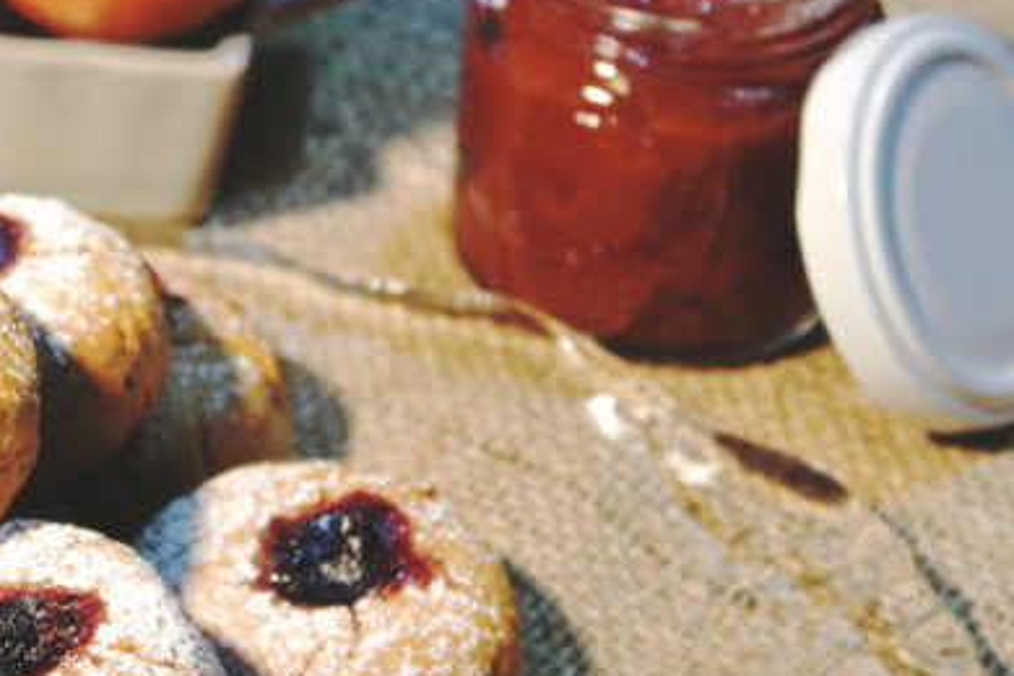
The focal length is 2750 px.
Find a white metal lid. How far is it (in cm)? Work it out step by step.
Location: (939, 222)
Edges: (898, 19), (981, 425)
Size in the image = √((981 - 898)² + (425 - 19)²) = 414 px
Real size ≈ 5.4 cm
Distance = focal length × real size / size in the image = 2750 × 5.4 / 414 = 35.9 cm
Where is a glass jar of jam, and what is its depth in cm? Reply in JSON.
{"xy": [656, 74], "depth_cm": 34.9}
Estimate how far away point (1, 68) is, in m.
0.372
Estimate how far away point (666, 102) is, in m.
0.350
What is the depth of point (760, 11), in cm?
34.7
